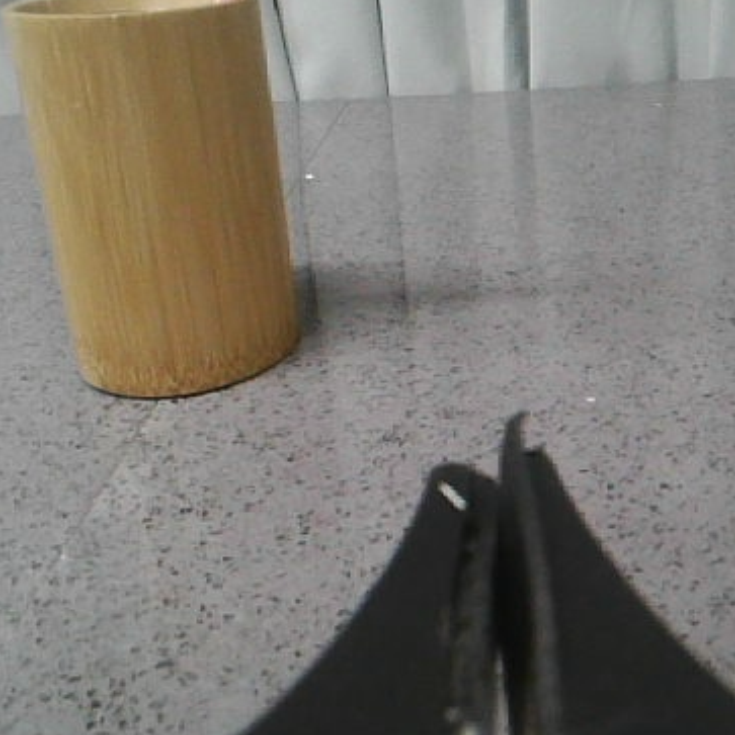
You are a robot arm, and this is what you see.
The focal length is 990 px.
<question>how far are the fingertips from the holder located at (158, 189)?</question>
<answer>Approx. 23.4 cm</answer>
